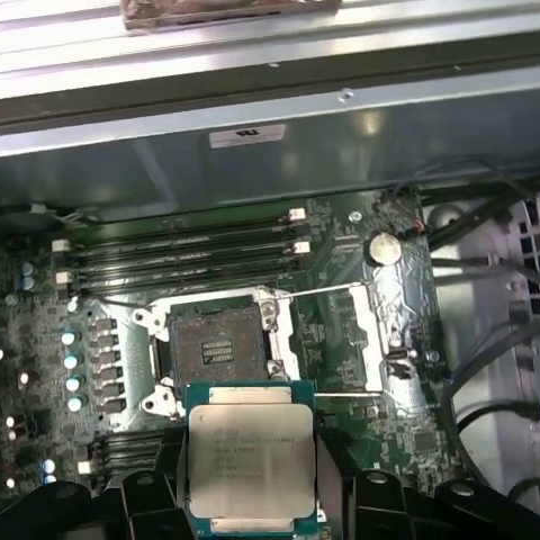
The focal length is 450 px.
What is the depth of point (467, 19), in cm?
30.4
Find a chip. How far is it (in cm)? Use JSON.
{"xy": [216, 348], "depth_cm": 27.9}
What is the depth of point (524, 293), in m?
0.291
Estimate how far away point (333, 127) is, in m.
0.179
